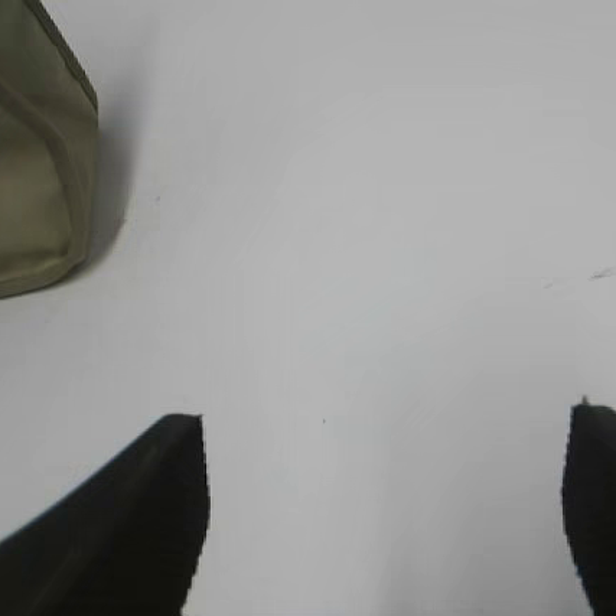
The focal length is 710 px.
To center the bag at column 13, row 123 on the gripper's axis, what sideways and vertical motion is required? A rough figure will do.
left by 183 mm, then up by 15 mm
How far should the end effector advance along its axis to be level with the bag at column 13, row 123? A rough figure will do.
273 mm
